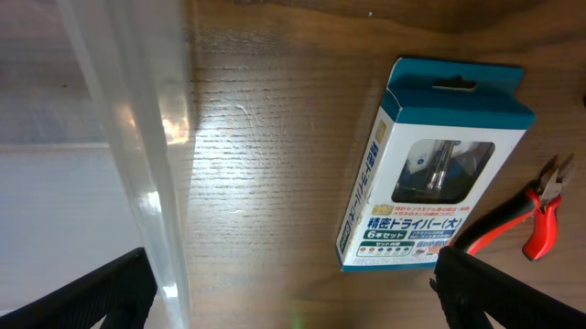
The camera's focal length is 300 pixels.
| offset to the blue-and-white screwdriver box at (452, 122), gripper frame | 8.0 centimetres right, 2.9 centimetres up and 7.1 centimetres forward |
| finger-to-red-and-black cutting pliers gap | 20.8 centimetres |
